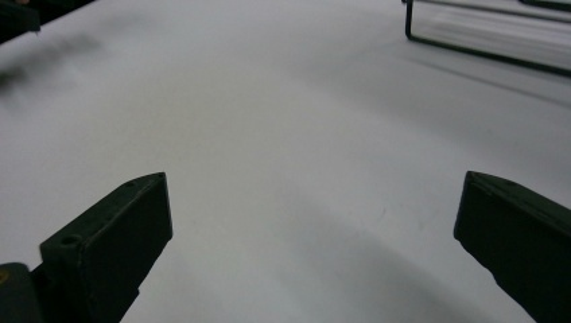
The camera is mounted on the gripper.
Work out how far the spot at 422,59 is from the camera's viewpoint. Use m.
0.221m
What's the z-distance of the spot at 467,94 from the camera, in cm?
18.9cm
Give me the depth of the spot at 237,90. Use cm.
24.7cm
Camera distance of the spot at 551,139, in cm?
15.6cm
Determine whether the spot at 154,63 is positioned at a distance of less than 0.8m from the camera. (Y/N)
Y
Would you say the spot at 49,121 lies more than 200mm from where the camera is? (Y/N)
Y
